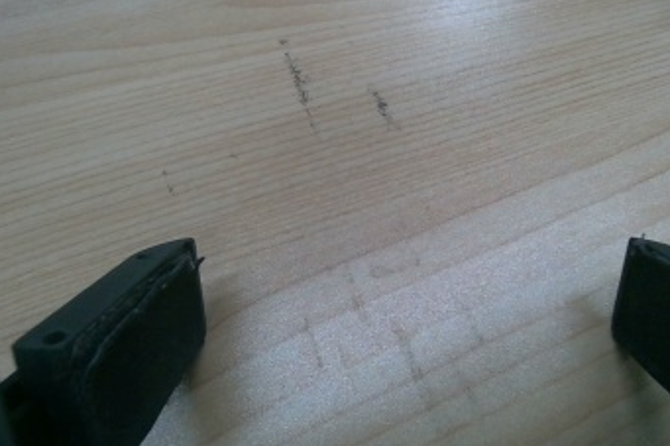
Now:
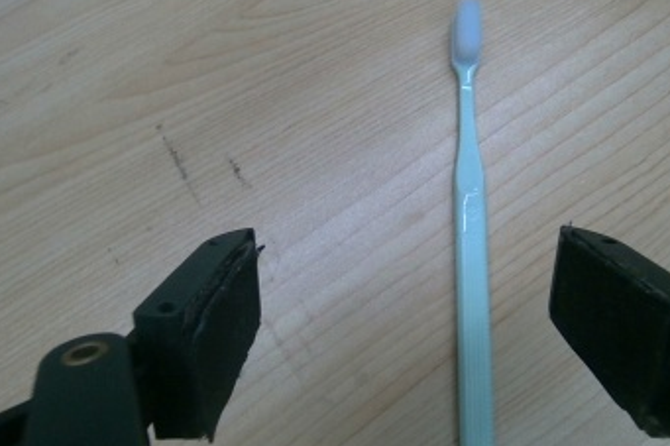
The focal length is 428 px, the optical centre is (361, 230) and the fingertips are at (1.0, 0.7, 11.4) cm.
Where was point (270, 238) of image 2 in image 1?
[421, 200]
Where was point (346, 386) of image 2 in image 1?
out of view
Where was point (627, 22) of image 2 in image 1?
out of view
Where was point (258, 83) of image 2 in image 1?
[426, 18]
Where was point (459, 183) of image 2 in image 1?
out of view
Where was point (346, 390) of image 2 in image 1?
out of view
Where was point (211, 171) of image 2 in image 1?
[344, 101]
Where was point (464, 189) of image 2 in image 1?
out of view
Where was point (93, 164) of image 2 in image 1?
[180, 67]
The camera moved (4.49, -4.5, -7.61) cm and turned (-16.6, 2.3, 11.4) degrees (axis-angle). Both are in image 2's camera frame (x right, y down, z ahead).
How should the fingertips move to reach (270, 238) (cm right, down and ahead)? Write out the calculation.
In image 1: (421, 200)
Lens distortion: small
With the camera's turn undone = (421, 200) rotated by (16.6, -2.3, -11.4) degrees = (387, 60)
Parallax in y = 60 - 238 = -178 px
Pixels from centre = 60 - 230 = -170 px
Depth = (focal length * move down - pixels from centre * move ahead) / parallax = (428 * (-4.5) - (-170) * (-7.61)) / (-178) = (-1926 - 1293.7) / (-178) = -3219.7 / (-178) = 18.1 cm
Right of the camera = (x - centre x) * depth / focal length = (270 - 361) * 18.1 / 428 = -3.8 cm
Down from the camera = (y - centre y) * depth / focal length = (238 - 230) * 18.1 / 428 = 0.3 cm
From the fingertips = (right, down, depth) - fingertips = (-3.8, 0.3, 18.1) - (1.0, 0.7, 11.4) = (-4.8, -0.4, 6.7) cm
Would closing now pinch that exact spot? no
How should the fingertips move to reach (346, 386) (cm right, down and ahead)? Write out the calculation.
In image 1: out of view, so can't triangulate
Depth by eye: about 16.9 cm
Right of the camera = (x - centre x) * depth / focal length = (346 - 361) * 16.9 / 428 = -0.6 cm
Down from the camera = (y - centre y) * depth / focal length = (386 - 230) * 16.9 / 428 = 6.2 cm
From the fingertips = (right, down, depth) - fingertips = (-0.6, 6.2, 16.9) - (1.0, 0.7, 11.4) = (-1.6, 5.5, 5.5) cm
Would closing now pinch that exact spot? no
